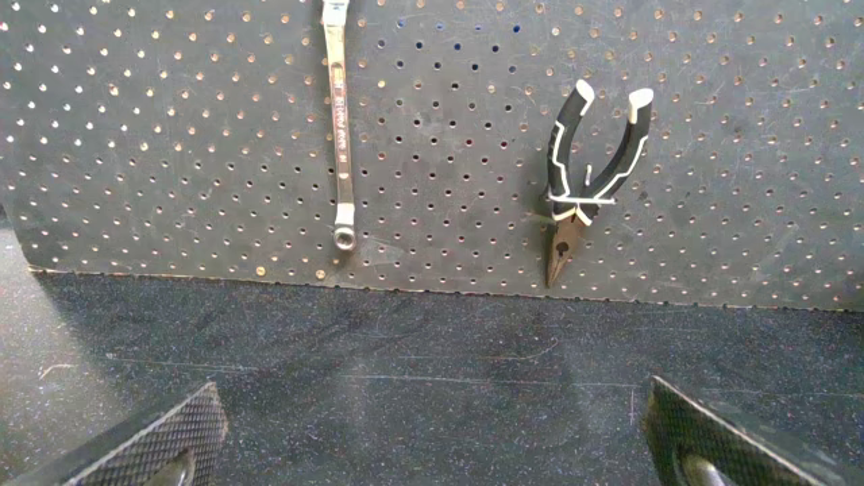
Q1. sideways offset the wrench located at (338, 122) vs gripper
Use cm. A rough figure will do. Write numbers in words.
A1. left: eight centimetres

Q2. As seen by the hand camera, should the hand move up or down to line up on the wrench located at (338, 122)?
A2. up

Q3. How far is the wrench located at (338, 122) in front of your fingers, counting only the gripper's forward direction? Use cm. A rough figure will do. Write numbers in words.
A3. twenty-four centimetres

